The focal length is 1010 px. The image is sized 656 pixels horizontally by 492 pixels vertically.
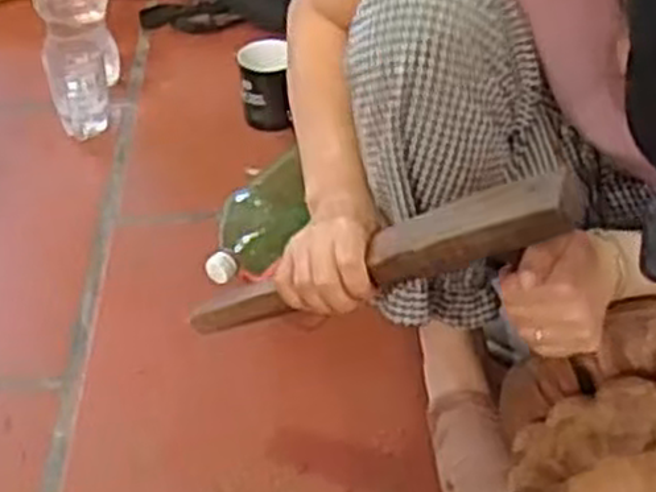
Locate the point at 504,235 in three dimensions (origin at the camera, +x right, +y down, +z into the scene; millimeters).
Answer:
(119, -7, 679)

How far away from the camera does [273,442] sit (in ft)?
3.090

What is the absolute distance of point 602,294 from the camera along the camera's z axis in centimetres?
74.4

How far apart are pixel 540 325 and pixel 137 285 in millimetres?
530

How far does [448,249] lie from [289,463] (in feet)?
1.047

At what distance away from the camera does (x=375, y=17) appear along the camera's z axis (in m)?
0.728

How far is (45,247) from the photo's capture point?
119.1 centimetres

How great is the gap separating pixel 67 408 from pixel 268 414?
0.670 feet

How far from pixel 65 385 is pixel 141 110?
19.94 inches

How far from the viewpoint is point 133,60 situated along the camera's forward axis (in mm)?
1500

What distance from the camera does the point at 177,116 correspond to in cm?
136.9

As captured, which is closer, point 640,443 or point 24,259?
point 640,443

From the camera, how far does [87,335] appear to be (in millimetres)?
1070

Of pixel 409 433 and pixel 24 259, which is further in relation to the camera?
pixel 24 259

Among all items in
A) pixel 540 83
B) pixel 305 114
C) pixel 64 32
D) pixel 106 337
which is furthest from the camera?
pixel 64 32

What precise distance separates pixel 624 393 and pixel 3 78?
1.116 m

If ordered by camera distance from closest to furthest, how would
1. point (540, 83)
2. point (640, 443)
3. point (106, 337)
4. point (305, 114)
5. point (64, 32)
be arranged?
point (640, 443) → point (540, 83) → point (305, 114) → point (106, 337) → point (64, 32)

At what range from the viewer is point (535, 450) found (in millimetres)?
755

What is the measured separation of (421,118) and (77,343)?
504mm

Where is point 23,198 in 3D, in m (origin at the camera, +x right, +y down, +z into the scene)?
(-0.388, -0.061, 1.274)

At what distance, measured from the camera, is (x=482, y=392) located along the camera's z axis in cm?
88.5

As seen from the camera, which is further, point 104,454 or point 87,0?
point 87,0

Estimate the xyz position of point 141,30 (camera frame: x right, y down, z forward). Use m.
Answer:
(-0.292, -0.337, 1.562)
